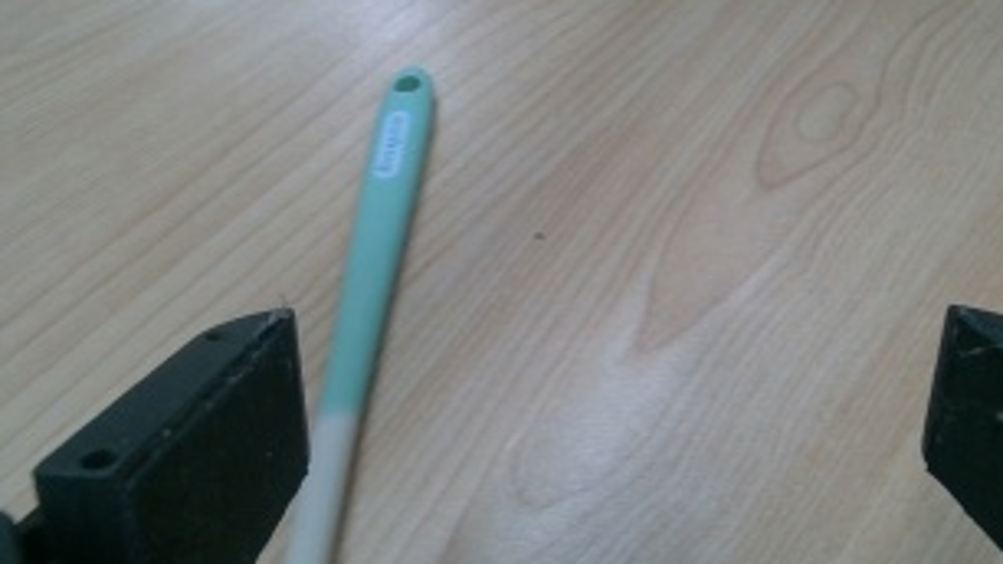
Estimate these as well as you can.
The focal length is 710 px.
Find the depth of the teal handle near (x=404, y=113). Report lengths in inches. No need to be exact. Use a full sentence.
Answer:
The teal handle near (x=404, y=113) sits 8 in from the camera.
